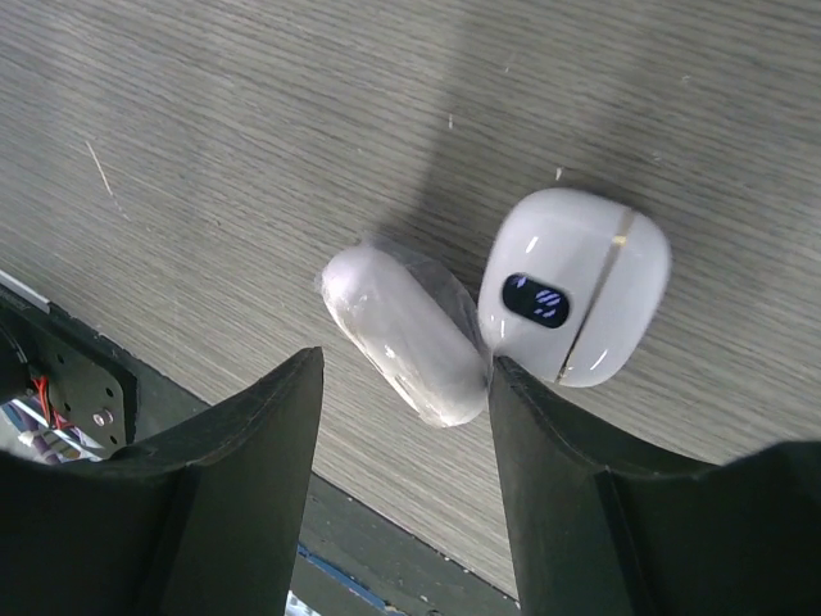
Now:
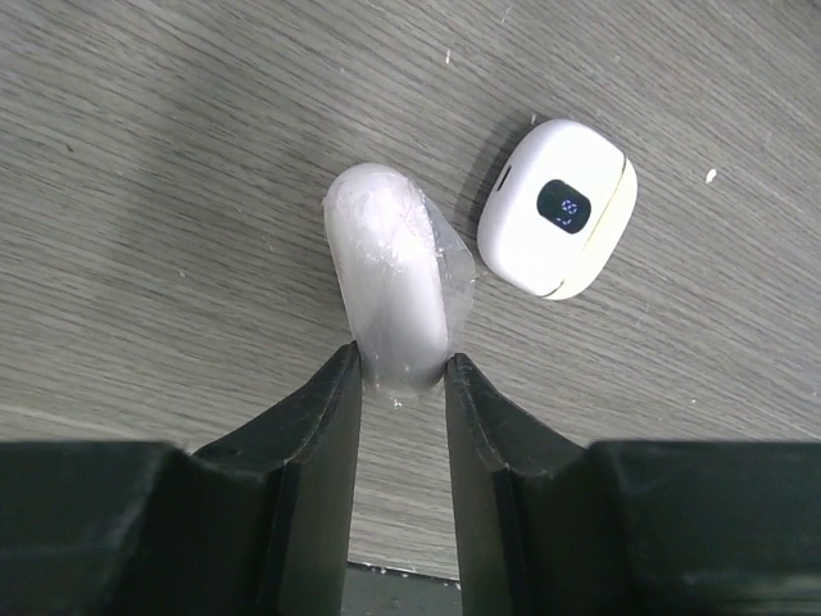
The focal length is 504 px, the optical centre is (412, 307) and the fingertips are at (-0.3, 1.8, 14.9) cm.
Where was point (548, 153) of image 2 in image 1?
[512, 241]
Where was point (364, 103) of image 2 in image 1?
[380, 175]
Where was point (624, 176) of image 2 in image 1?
[621, 257]
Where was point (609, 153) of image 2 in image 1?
[601, 234]
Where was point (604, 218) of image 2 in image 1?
[599, 306]
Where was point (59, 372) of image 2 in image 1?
[236, 354]
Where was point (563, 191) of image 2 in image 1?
[534, 283]
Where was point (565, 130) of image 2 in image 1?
[541, 208]
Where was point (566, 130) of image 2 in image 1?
[542, 208]
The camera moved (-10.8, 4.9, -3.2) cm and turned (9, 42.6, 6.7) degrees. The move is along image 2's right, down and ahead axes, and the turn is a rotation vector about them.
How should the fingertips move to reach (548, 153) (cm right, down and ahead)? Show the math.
Match in image 1: (512, 241)
Lens distortion: small
With the camera's turn undone = (512, 241) rotated by (-9, -42.6, -6.7) degrees = (101, 333)
Parallax in x = 101 - 548 = -447 px
Pixels from centre = 101 - 412 = -311 px
Depth = (focal length · move right - pixels from centre · move ahead) / parallax = (504 · (-10.8) - (-311) · (-3.2)) / (-447) = (-5443.2 - 995.2) / (-447) = -6438.4 / (-447) = 14.4 cm
Right of the camera = (x - centre x) · depth / focal length = (548 - 412) · 14.4 / 504 = 3.9 cm
Down from the camera = (y - centre y) · depth / focal length = (153 - 307) · 14.4 / 504 = -4.4 cm
Offset = (right, down, depth) - fingertips = (3.9, -4.4, 14.4) - (-0.3, 1.8, 14.9) = (4.2, -6.2, -0.5) cm
Would the fingertips close on that exact spot? no
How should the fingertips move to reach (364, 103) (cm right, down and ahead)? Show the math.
Match in image 1: (380, 175)
Lens distortion: small
With the camera's turn undone = (380, 175) rotated by (-9, -42.6, -6.7) degrees = (-123, 257)
Parallax in x = -123 - 364 = -487 px
Pixels from centre = -123 - 412 = -535 px
Depth = (focal length · move right - pixels from centre · move ahead) / parallax = (504 · (-10.8) - (-535) · (-3.2)) / (-487) = (-5443.2 - 1712) / (-487) = -7155.2 / (-487) = 14.7 cm
Right of the camera = (x - centre x) · depth / focal length = (364 - 412) · 14.7 / 504 = -1.4 cm
Down from the camera = (y - centre y) · depth / focal length = (103 - 307) · 14.7 / 504 = -5.9 cm
Offset = (right, down, depth) - fingertips = (-1.4, -5.9, 14.7) - (-0.3, 1.8, 14.9) = (-1.1, -7.7, -0.2) cm
Would the fingertips close on that exact spot? no
